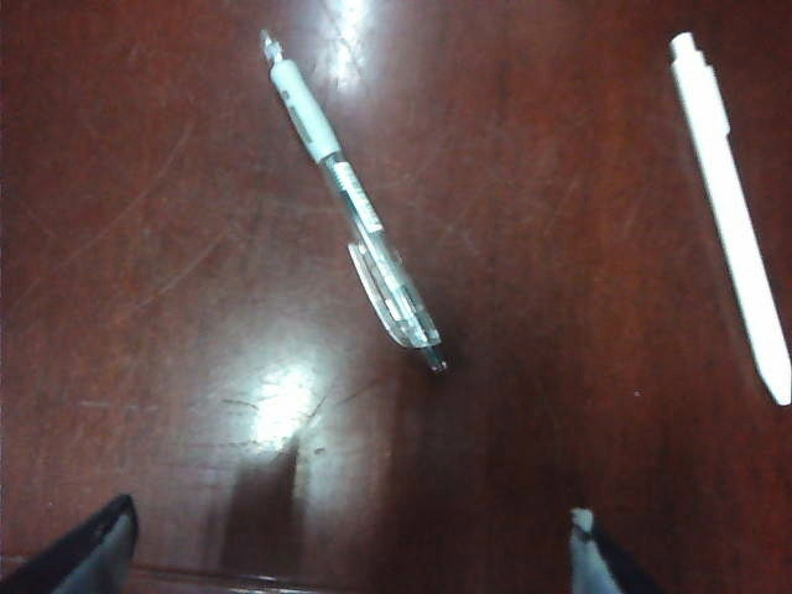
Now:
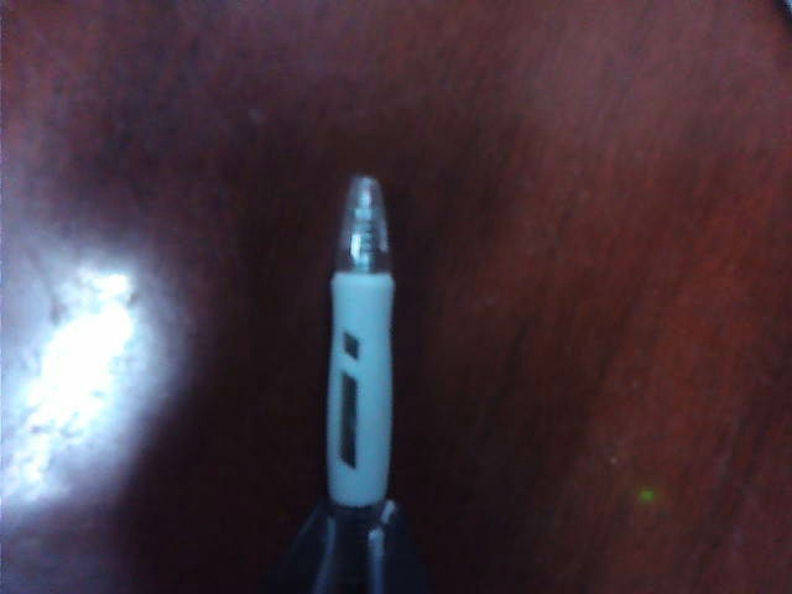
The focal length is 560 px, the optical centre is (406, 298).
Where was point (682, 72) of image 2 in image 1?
out of view
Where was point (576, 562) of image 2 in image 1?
[577, 167]
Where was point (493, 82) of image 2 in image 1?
out of view
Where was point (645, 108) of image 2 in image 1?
out of view
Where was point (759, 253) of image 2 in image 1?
out of view
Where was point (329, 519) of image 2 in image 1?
on the gripper
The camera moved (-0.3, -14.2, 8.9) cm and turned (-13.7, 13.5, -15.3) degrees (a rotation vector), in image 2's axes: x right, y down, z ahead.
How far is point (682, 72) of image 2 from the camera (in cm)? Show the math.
Same point in image 1: out of view, so can't triangulate
Estimated depth: about 11.2 cm
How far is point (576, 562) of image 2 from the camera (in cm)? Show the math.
Same point in image 1: (577, 167)
Lens distortion: small
With the camera's turn undone = (577, 167) rotated by (13.7, -13.5, 15.3) degrees = (496, 62)
Parallax in y = 62 - 562 = -500 px
Pixels from centre = 62 - 298 = -236 px
Depth = (focal length * move down - pixels from centre * move ahead) / parallax = (560 * (-14.2) - (-236) * 8.9) / (-500) = (-7952 - (-2100.4)) / (-500) = -5851.6 / (-500) = 11.7 cm
